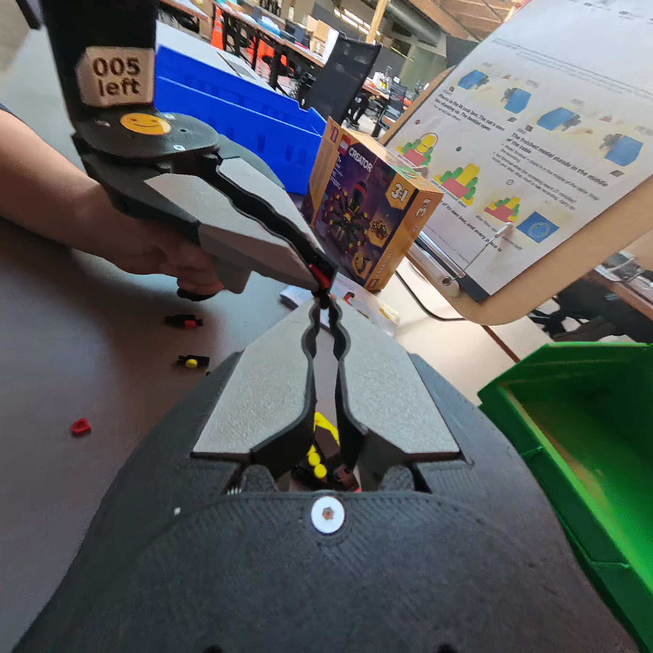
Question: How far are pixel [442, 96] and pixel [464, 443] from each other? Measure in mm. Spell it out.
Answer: four hundred ninety-six millimetres

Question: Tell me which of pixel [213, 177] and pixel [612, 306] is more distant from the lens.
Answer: pixel [612, 306]

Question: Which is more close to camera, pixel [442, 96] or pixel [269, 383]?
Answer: pixel [269, 383]

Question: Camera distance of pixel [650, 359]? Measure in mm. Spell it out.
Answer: three hundred fifty-four millimetres

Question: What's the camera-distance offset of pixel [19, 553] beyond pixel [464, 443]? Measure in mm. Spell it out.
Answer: fifty-six millimetres

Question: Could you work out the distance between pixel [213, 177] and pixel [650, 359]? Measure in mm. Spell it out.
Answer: five hundred forty millimetres

